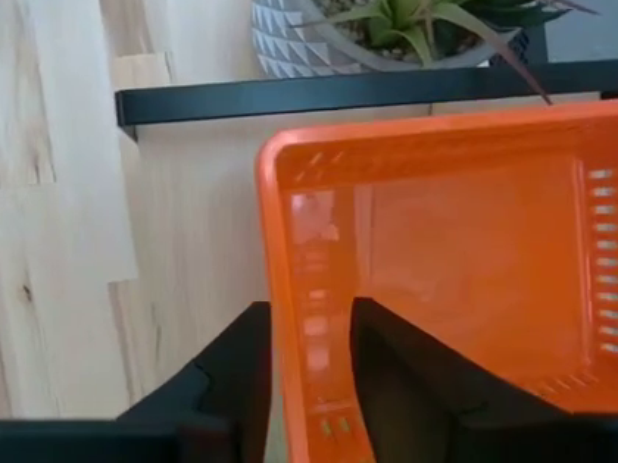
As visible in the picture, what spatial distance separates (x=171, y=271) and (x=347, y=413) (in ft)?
0.580

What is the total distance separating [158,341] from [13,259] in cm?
11.1

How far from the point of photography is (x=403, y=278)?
0.652 ft

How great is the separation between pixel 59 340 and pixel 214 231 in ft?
0.424

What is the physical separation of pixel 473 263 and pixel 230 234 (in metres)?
0.181

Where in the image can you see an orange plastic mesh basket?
(480, 266)

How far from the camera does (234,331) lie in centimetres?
8.5

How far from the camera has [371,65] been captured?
22.5 centimetres

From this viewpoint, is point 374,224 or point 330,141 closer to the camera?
point 330,141

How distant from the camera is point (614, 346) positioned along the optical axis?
0.212 m

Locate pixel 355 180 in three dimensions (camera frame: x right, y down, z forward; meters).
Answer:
(0.017, -0.020, 0.185)

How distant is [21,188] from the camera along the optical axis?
0.977 feet

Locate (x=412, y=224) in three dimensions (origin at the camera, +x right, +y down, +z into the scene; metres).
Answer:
(0.041, -0.003, 0.197)

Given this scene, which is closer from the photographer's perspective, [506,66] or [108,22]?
[506,66]

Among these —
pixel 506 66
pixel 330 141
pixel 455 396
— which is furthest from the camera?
pixel 506 66

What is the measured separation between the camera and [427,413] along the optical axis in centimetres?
6.7

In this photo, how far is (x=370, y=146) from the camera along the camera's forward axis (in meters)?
0.138

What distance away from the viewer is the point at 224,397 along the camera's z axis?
0.061 meters
